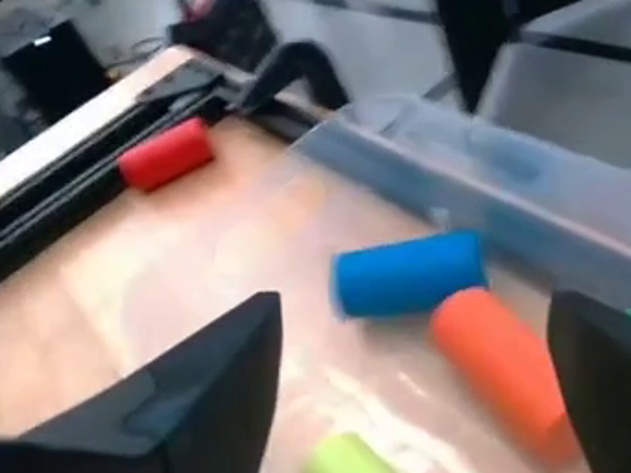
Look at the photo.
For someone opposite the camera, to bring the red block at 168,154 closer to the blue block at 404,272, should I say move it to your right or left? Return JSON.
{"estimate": "left"}
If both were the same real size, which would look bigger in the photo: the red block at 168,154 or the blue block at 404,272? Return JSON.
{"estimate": "the blue block"}
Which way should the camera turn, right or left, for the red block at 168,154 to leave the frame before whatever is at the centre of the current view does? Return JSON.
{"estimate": "right"}
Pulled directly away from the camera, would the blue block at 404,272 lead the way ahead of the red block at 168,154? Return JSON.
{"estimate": "no"}
